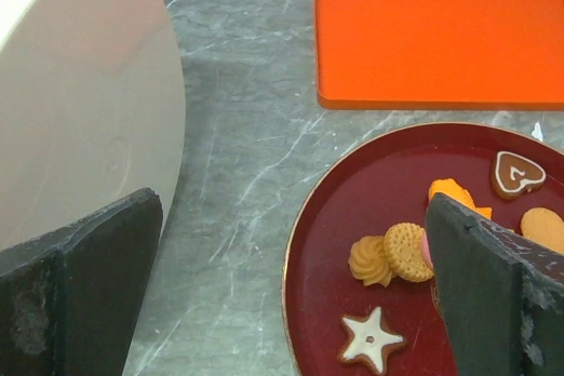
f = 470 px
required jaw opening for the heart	2 in.
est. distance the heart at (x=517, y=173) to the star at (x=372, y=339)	8 in.
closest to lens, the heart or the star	The star.
